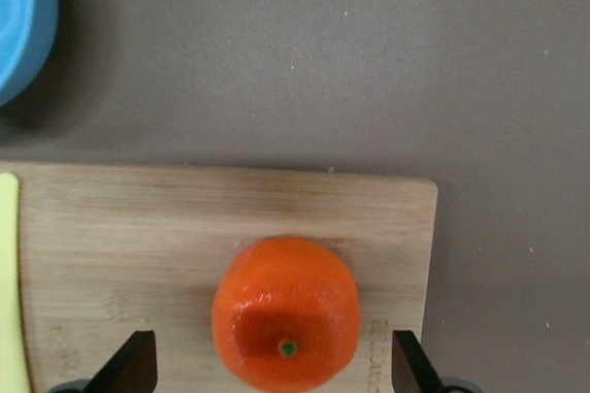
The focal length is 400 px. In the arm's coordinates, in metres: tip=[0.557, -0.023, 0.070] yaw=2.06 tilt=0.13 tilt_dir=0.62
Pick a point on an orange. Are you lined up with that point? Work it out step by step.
Orange: at (288, 315)
Where the gripper would land: (276, 326)
Gap right in the picture ~ 0.005 m
Gap up in the picture ~ 0.005 m
Picture right, in the arm's axes = (cos(yaw), sin(yaw)) = (cos(2.06), sin(2.06)) = (-0.470, 0.883)
Picture up, in the arm's axes = (-sin(yaw), cos(yaw)) = (-0.883, -0.470)
Move = gap right * picture right + gap up * picture up = 0.005 * (-0.470, 0.883) + 0.005 * (-0.883, -0.470) = (-0.007, 0.002) m
Goal = tip + move = (0.557, -0.023) + (-0.007, 0.002) = (0.550, -0.021) m
Distance to move = sqrt((-0.007)**2 + 0.002**2) = 0.007 m
Lined up (within 0.02 m)? 0.007 < 0.02, so yes
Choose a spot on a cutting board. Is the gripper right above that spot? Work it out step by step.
Cutting board: at (174, 235)
Where the gripper would land: (276, 326)
Gap right in the picture ~ -0.058 m
Gap up in the picture ~ 0.024 m
Picture right, in the arm's axes = (cos(yaw), sin(yaw)) = (cos(2.06), sin(2.06)) = (-0.470, 0.883)
Picture up, in the arm's axes = (-sin(yaw), cos(yaw)) = (-0.883, -0.470)
Move = gap right * picture right + gap up * picture up = -0.058 * (-0.470, 0.883) + 0.024 * (-0.883, -0.470) = (0.006, -0.062) m
Goal = tip + move = (0.557, -0.023) + (0.006, -0.062) = (0.563, -0.085) m
Distance to move = sqrt(0.006**2 + (-0.062)**2) = 0.062 m
Lined up (within 0.02 m)? 0.062 >= 0.02, so no
